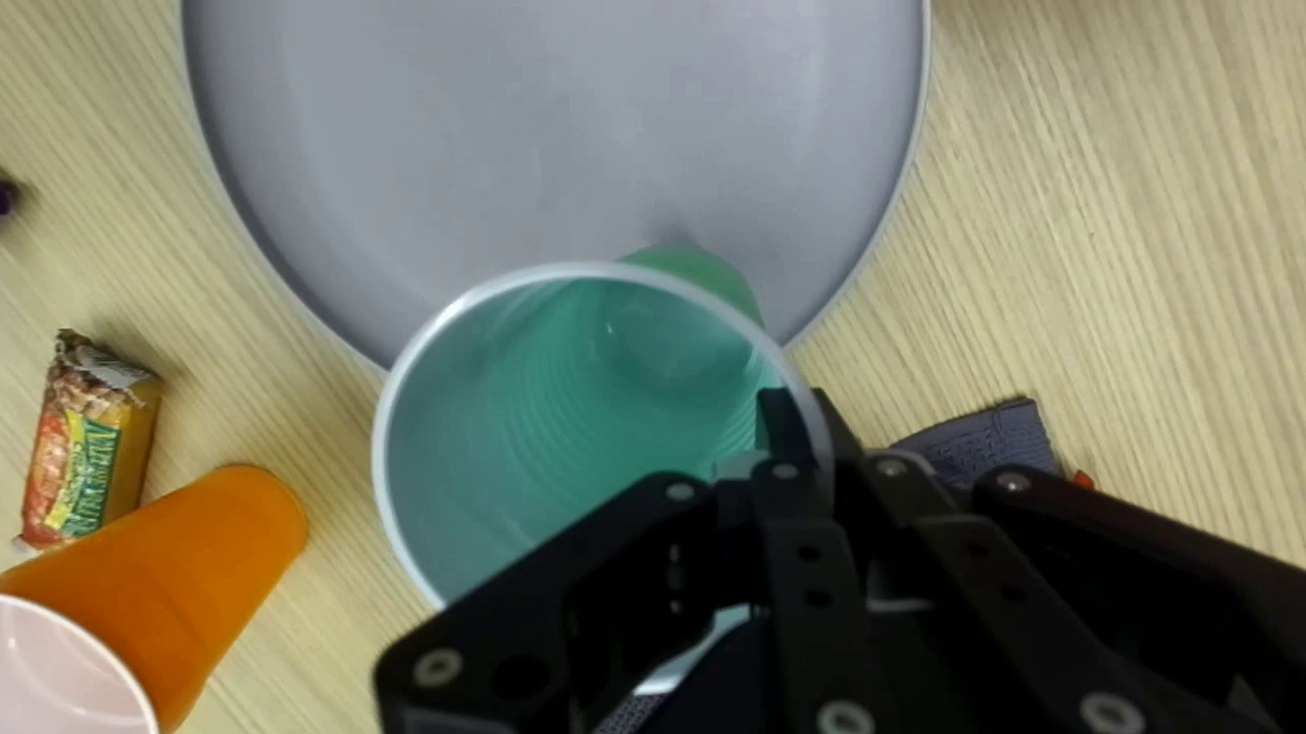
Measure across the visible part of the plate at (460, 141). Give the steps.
True size: about 25.5 cm
Edge pixels: (223, 183), (900, 183)
Apparent size = 900 - 223 = 677 px
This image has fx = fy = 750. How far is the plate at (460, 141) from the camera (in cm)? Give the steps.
Distance = focal length * true size / apparent size = 750 * 25.5 / 677 = 28.2 cm
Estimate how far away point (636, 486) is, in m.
0.12
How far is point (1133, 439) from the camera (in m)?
0.29
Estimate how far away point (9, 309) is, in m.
0.34
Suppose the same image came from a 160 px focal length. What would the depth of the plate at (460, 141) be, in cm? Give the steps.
Distance = focal length * true size / apparent size = 160 * 25.5 / 677 = 6.0 cm
